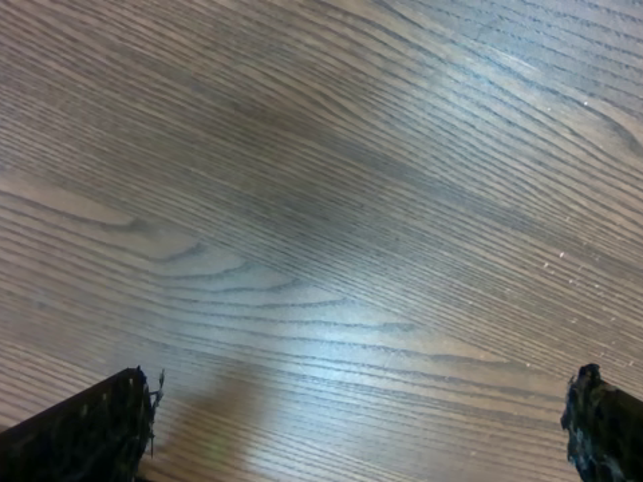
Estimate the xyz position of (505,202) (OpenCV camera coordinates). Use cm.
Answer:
(10.7, -2.2, 24.2)

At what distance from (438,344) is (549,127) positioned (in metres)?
0.149

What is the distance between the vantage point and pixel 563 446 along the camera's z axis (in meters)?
0.299

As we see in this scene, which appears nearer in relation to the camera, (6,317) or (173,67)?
(173,67)

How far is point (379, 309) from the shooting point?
0.901 ft

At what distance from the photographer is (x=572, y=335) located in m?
0.267

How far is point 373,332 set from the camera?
281 mm

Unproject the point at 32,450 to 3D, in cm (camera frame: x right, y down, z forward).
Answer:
(-4.2, 3.1, 6.8)

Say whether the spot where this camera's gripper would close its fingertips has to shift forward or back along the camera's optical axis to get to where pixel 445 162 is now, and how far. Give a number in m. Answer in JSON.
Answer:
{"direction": "forward", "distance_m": 0.143}

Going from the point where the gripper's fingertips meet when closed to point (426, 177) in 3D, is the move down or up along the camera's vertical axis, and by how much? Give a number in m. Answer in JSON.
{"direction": "up", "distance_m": 0.070}

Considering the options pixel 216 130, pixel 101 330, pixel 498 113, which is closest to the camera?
pixel 498 113

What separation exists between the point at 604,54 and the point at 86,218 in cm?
30.4

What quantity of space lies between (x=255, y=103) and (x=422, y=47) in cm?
9.3

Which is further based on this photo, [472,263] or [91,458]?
[472,263]

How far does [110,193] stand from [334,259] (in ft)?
0.446

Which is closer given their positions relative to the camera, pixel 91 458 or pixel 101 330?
pixel 91 458

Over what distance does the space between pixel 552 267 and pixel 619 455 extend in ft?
0.658

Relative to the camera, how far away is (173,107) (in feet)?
0.801

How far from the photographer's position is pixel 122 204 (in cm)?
26.7

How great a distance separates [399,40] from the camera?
8.63 inches

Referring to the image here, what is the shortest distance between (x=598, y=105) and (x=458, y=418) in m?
0.220

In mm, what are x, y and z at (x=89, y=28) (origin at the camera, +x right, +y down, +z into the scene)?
(-119, -109, 235)

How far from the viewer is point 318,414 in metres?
0.309

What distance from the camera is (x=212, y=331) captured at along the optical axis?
293 mm

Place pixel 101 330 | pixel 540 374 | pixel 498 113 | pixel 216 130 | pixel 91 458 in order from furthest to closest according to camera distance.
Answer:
pixel 101 330 → pixel 540 374 → pixel 216 130 → pixel 498 113 → pixel 91 458

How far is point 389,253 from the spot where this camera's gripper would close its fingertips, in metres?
0.171

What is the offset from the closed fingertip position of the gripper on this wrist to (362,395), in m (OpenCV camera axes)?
(0.020, 0.073, 0.205)
